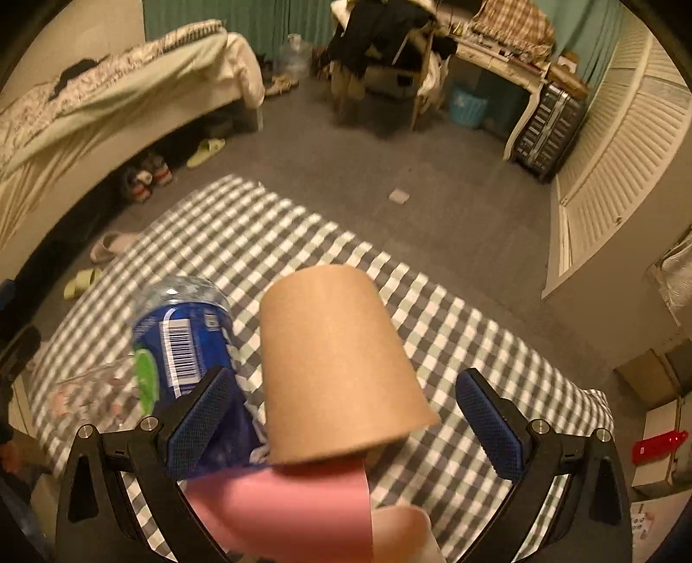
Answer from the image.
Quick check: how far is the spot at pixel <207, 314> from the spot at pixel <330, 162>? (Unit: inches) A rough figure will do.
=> 46 in
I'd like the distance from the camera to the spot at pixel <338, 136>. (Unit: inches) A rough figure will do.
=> 50 in from the camera.
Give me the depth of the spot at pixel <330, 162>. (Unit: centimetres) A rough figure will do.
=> It's 114 cm away.
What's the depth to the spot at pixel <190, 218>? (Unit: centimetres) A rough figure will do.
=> The spot at pixel <190, 218> sits about 23 cm away.
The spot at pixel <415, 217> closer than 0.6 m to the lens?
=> no
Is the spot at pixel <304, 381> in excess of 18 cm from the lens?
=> no
